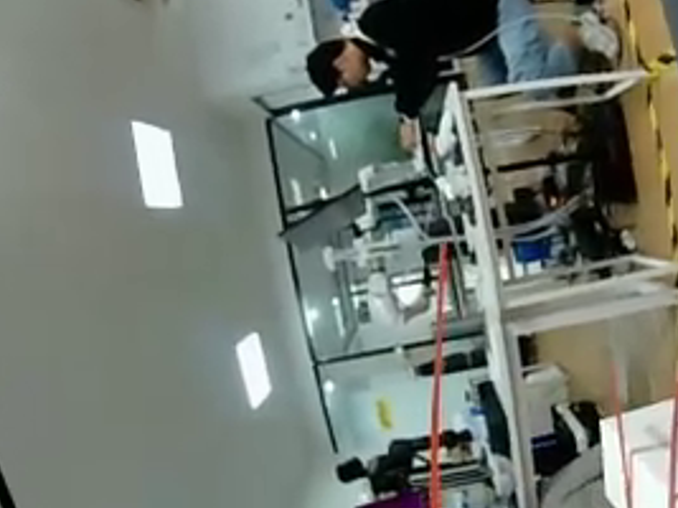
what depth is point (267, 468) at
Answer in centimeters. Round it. Maybe 458 centimeters.
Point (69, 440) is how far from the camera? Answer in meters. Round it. Maybe 2.17 meters.
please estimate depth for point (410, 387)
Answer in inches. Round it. Point (410, 387) sits about 234 inches away.
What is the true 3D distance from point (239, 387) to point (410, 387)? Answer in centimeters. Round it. I'd say 228 centimeters.
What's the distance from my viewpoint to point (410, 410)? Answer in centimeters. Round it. About 594 centimeters from the camera.
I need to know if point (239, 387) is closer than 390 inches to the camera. yep
